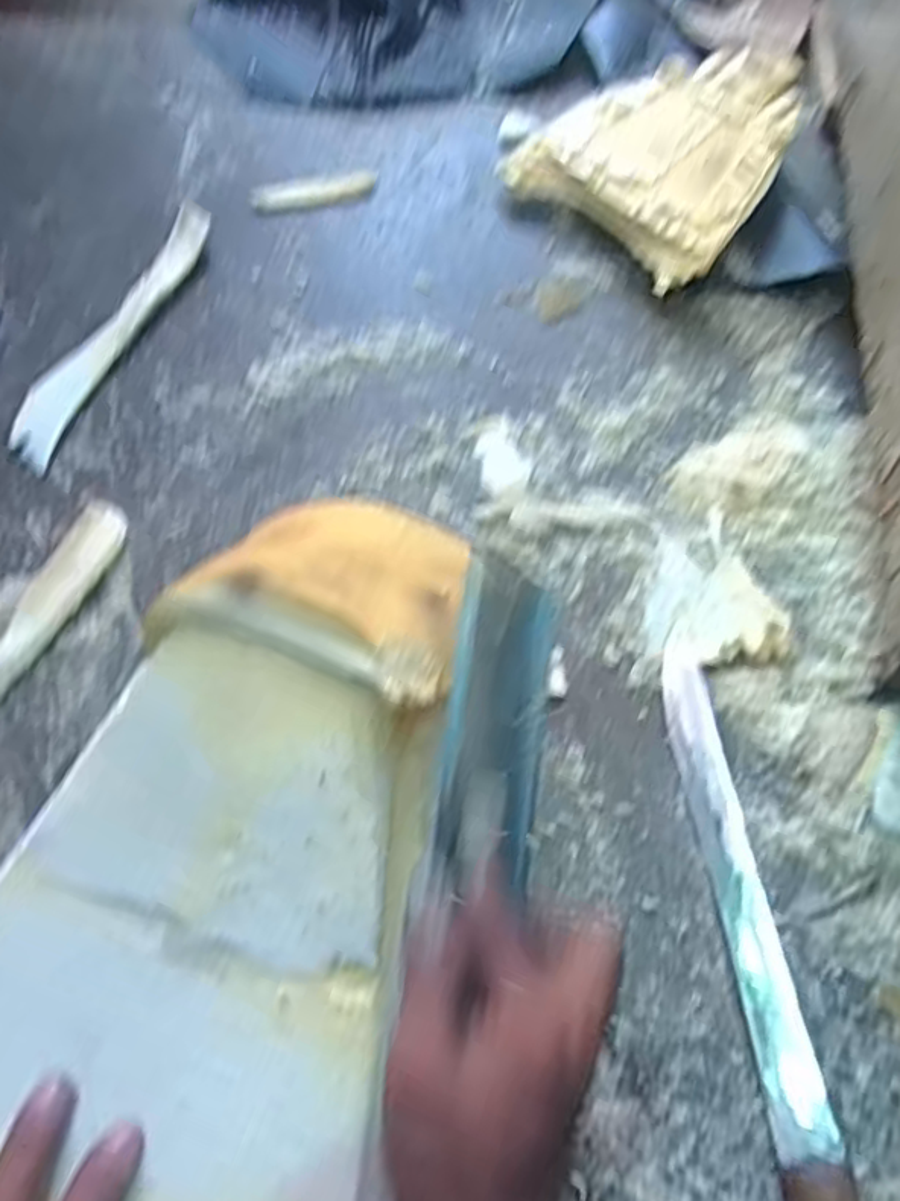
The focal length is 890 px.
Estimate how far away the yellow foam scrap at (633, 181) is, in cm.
67.1
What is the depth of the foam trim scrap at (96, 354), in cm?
66.8
